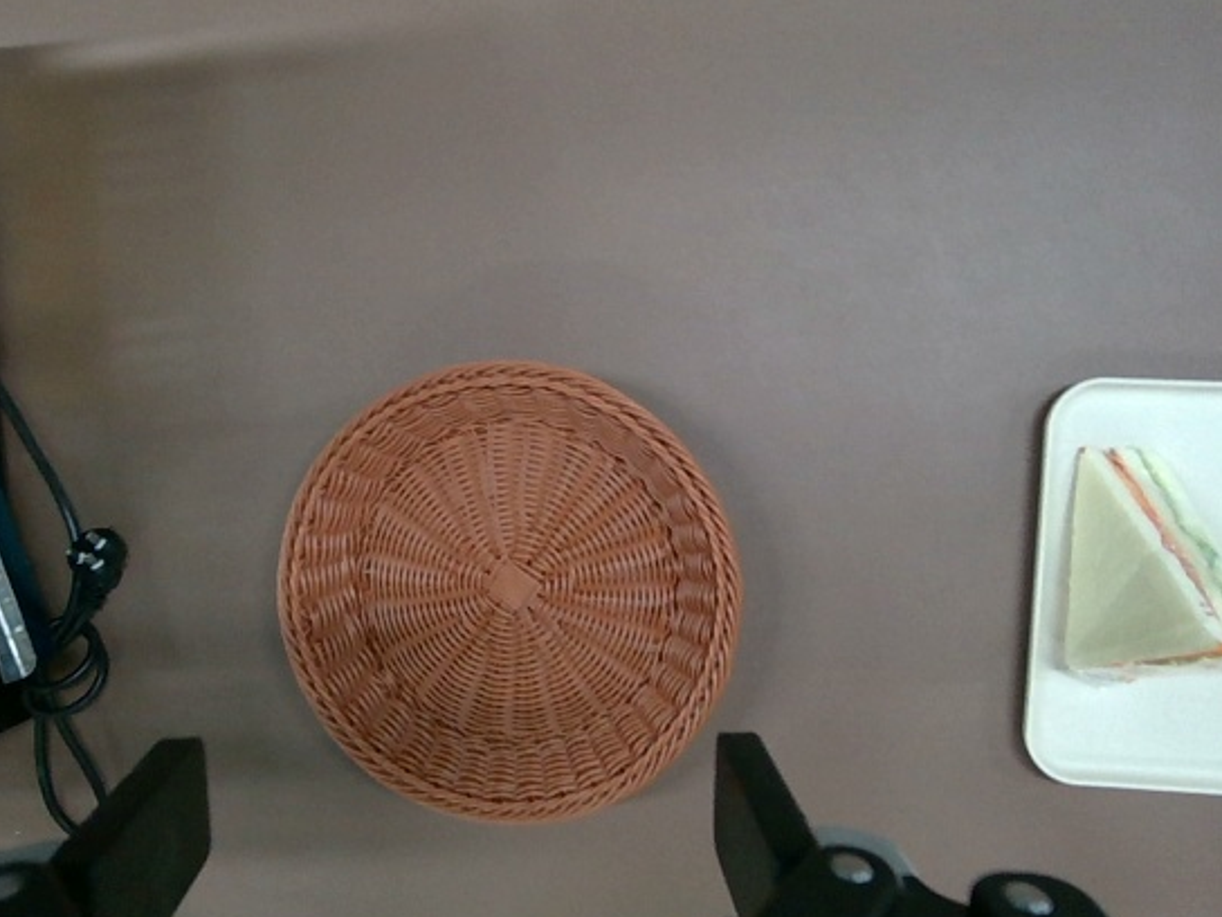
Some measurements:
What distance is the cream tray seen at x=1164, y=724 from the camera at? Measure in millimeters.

I'd say 569mm.

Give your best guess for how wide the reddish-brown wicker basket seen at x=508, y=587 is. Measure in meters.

I'd put it at 0.291m.

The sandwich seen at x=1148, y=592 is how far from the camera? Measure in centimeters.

I'd say 50.1cm.

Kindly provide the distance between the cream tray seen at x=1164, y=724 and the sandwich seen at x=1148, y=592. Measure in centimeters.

I get 13.1cm.

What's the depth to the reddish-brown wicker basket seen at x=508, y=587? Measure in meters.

It's 0.585m away.

